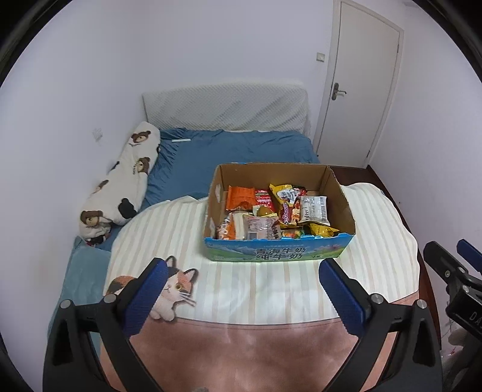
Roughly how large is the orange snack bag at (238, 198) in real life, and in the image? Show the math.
Actual span ≈ 8.5 cm
Endpoints: (226, 198), (256, 200)
Span in the image = √((256 − 226)² + (200 − 198)²) = 30 px
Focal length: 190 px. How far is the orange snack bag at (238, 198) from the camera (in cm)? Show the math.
Distance from the camera = focal length × actual span / span in the image = 190 × 8.5 / 30 = 53.8 cm
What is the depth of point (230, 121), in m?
1.600
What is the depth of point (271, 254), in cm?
40.4
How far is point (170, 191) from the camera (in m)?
1.088
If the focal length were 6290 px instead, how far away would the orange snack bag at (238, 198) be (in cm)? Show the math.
Distance from the camera = focal length × actual span / span in the image = 6290 × 8.5 / 30 = 1782.2 cm
